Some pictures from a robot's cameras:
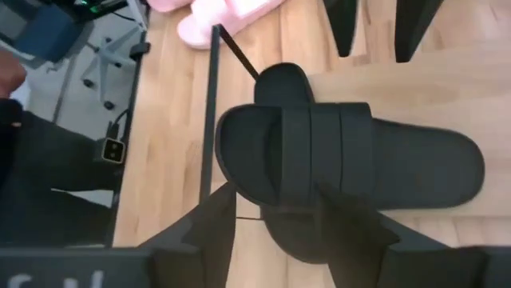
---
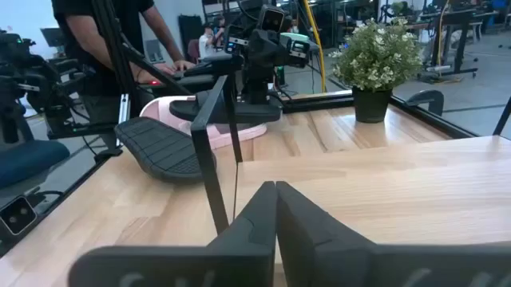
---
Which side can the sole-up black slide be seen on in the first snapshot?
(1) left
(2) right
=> (2)
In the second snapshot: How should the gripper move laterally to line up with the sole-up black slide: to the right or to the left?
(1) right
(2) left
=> (2)
